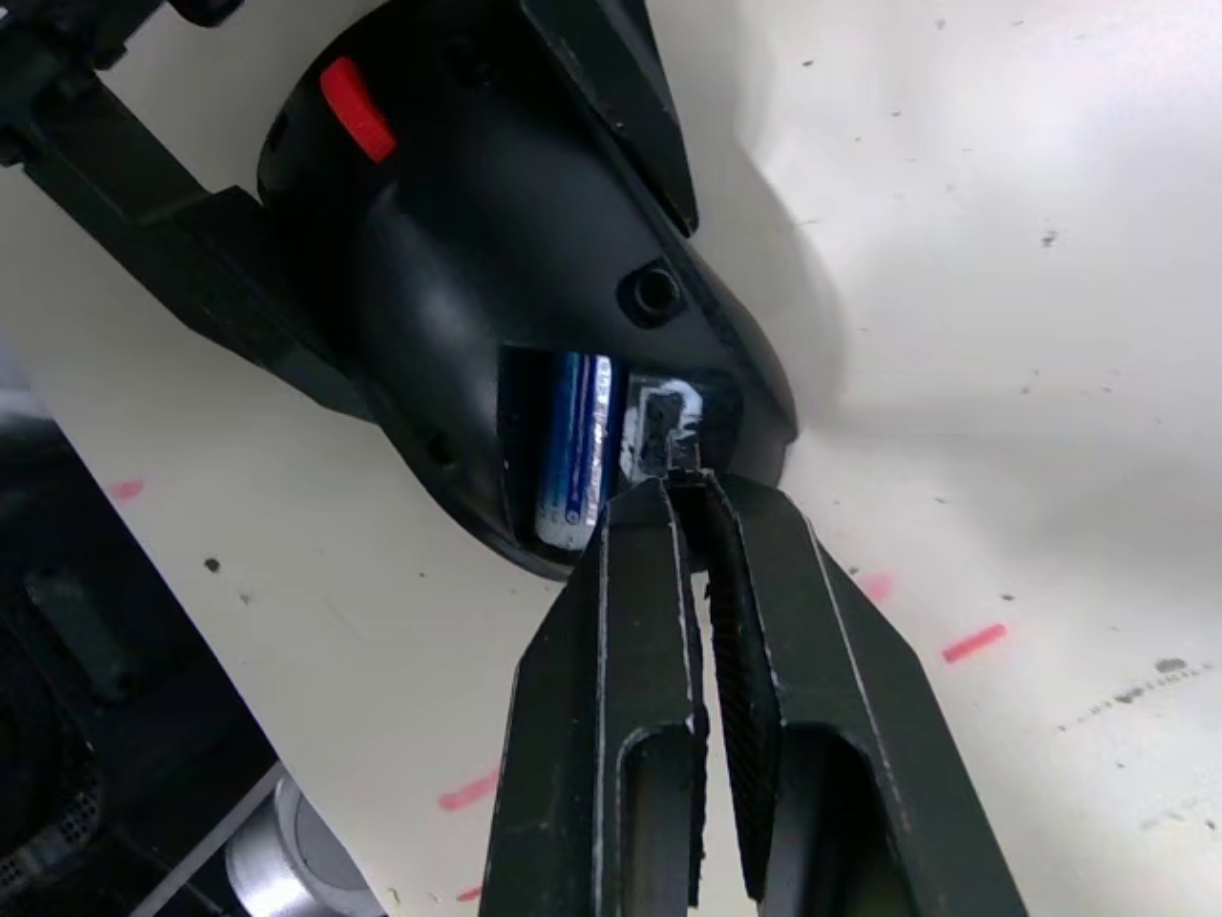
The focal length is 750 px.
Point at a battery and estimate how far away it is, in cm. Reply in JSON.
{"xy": [575, 488], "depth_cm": 12.1}
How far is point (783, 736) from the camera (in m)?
0.059
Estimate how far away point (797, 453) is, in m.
0.139
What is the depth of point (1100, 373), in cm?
12.9
